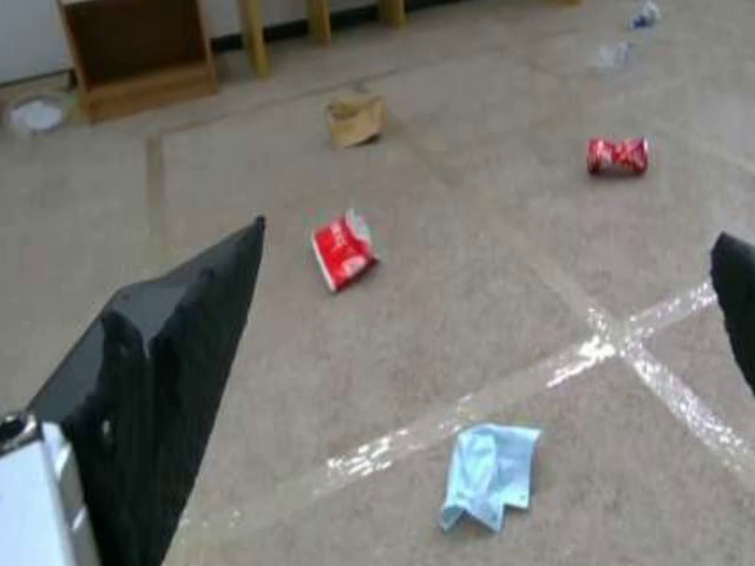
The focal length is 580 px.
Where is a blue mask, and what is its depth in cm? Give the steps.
Position in the image: (487, 475)
Edges: (447, 473), (531, 485)
Apparent size = sqrt((531 - 447)**2 + (485 - 473)**2) = 85 px
True size ~ 9.6 cm
Distance = focal length * true size / apparent size = 580 * 9.6 / 85 = 65.5 cm
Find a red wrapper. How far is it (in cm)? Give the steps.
Position in the image: (345, 252)
Edges: (318, 262), (371, 239)
Apparent size = sqrt((371 - 318)**2 + (262 - 239)**2) = 58 px
True size ~ 10.1 cm
Distance = focal length * true size / apparent size = 580 * 10.1 / 58 = 101.0 cm
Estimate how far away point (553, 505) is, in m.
0.644
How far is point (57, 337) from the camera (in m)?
0.965
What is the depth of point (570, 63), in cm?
187.5
